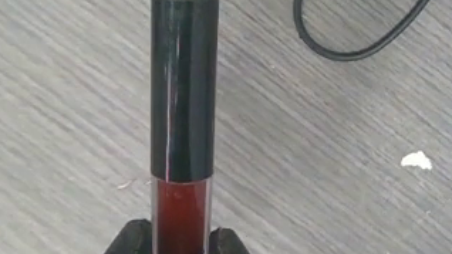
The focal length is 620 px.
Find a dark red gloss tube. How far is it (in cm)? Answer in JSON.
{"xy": [181, 4], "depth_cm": 11.6}
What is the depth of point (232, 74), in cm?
21.1
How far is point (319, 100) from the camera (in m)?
0.210
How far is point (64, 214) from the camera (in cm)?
23.7
